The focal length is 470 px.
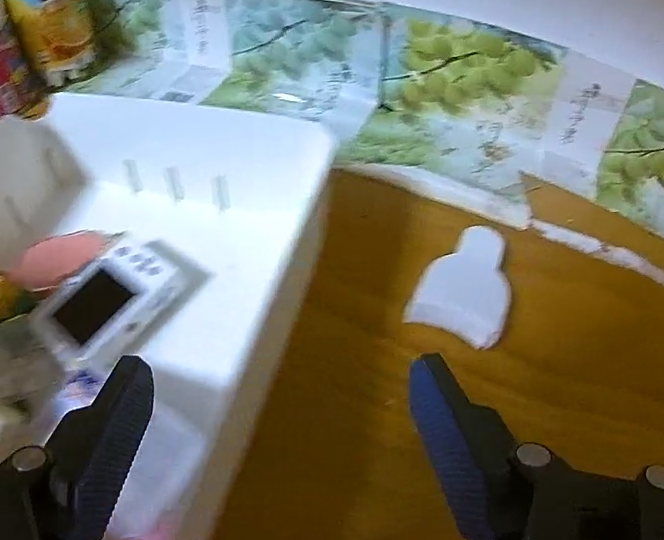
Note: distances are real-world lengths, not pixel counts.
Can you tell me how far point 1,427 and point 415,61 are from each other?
1.299ft

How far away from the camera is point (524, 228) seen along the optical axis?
1.096ft

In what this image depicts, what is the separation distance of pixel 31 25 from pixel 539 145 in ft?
1.71

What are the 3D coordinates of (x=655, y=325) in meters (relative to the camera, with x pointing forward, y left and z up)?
(0.287, -0.241, -0.044)

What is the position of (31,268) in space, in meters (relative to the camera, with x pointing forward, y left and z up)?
(0.278, 0.207, -0.002)

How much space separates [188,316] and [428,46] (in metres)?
0.28

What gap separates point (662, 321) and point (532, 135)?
7.67 inches

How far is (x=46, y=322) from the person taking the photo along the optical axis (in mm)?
246

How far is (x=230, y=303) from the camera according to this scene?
290 millimetres

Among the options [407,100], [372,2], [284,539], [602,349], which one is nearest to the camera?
[284,539]

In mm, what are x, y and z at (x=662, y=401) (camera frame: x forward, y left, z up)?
(252, -226, -92)

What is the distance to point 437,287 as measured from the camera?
276mm

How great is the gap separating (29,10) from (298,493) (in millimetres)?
500

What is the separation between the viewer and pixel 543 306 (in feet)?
0.97

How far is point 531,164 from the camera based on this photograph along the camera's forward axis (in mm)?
379

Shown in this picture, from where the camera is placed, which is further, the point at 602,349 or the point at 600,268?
the point at 600,268

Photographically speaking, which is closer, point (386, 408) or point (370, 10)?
point (386, 408)

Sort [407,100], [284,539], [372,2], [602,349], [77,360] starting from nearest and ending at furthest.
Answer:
[284,539], [77,360], [602,349], [372,2], [407,100]

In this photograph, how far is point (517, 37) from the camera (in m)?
0.32

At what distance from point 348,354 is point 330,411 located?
0.04 m

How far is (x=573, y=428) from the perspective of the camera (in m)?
0.24

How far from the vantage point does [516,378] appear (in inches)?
10.45

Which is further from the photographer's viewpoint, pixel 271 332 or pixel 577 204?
pixel 577 204
